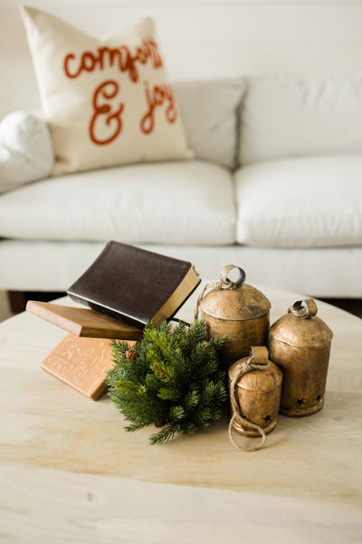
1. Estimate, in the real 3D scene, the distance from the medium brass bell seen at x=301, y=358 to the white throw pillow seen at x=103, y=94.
~142.1 cm
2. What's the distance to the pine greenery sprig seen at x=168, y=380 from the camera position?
~102.6 cm
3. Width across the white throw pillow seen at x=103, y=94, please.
~43.7 cm
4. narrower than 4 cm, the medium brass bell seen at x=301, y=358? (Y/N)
N
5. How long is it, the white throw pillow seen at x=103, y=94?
~65.8 cm
